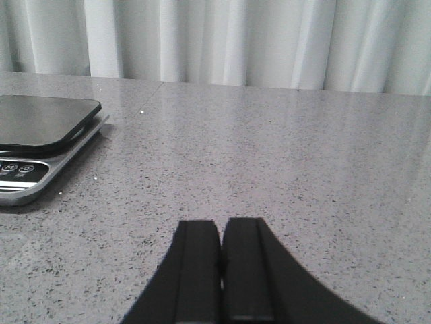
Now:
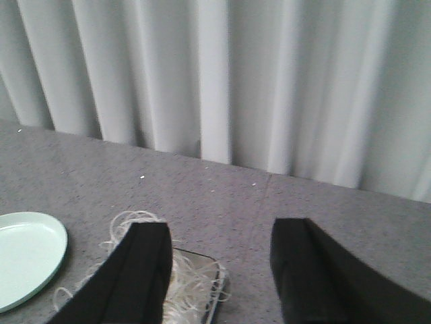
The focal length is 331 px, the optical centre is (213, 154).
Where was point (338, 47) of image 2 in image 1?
out of view
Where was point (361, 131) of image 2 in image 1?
[238, 21]
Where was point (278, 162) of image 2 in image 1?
[169, 69]
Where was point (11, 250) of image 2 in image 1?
out of view
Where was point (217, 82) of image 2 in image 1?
out of view
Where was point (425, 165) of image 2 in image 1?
[296, 52]
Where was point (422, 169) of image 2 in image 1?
[294, 57]
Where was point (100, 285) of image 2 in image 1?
on the gripper
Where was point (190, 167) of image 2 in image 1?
[76, 79]
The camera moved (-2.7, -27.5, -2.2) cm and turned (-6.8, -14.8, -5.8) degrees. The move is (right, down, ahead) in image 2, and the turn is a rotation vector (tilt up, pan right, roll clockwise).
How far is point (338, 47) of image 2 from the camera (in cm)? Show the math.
Match in image 1: out of view, so can't triangulate
Depth by eye ≈ 55.7 cm
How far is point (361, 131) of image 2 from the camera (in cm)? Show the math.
Match in image 1: (238, 21)
Lens distortion: small
Corrected for the turn = (238, 21) rotated by (6.8, 14.8, 5.8) degrees = (350, -29)
Disparity in y = -29 − 131 = -160 px
Pixels from centre = -29 − 154 = -183 px
Depth = (focal length × move down − pixels from centre × move ahead) ÷ disparity = (331 × (-27.5) − (-183) × (-2.2)) ÷ (-160) = (-9102.5 − 402.6) ÷ (-160) = -9505.1 ÷ (-160) = 59.4 cm
